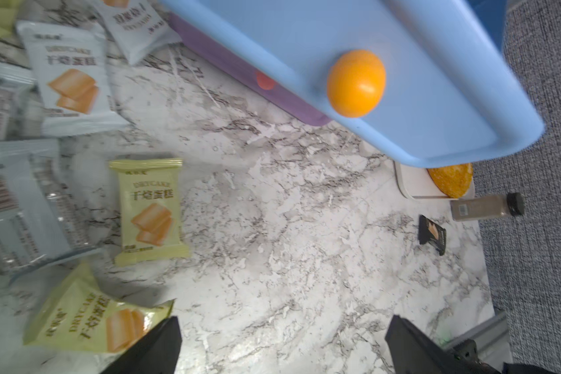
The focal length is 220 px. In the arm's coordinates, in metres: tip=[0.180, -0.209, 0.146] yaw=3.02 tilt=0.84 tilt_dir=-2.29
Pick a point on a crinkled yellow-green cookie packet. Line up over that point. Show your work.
Crinkled yellow-green cookie packet: at (84, 321)
Spot straight below the gripper: (203, 286)
Gap right in the image ≈ -0.081 m
Gap up in the image ≈ -0.013 m
Image right, in the arm's axes = (cos(yaw), sin(yaw)) = (cos(3.02), sin(3.02)) = (-0.993, 0.121)
Image up, in the arm's axes = (-sin(yaw), cos(yaw)) = (-0.121, -0.993)
Move = gap right × image right + gap up × image up = -0.081 × (-0.993, 0.121) + (-0.013) × (-0.121, -0.993) = (0.082, 0.003) m
Target = tip + move = (0.180, -0.209) + (0.082, 0.003) = (0.262, -0.206) m
Distance to move = √(0.082² + 0.003²) = 0.082 m
Lined up already (within 0.02 m)? 0.082 ≥ 0.02, so no
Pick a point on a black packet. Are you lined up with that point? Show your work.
Black packet: at (431, 234)
Spot straight below the gripper: (203, 286)
Gap right in the image ≈ 0.382 m
Gap up in the image ≈ 0.055 m
Image right, in the arm's axes = (cos(yaw), sin(yaw)) = (cos(3.02), sin(3.02)) = (-0.993, 0.121)
Image up, in the arm's axes = (-sin(yaw), cos(yaw)) = (-0.121, -0.993)
Move = gap right × image right + gap up × image up = 0.382 × (-0.993, 0.121) + 0.055 × (-0.121, -0.993) = (-0.386, -0.008) m
Target = tip + move = (0.180, -0.209) + (-0.386, -0.008) = (-0.206, -0.217) m
Distance to move = √((-0.386)² + (-0.008)²) = 0.386 m
Lined up (within 0.02 m)? 0.386 ≥ 0.02, so no
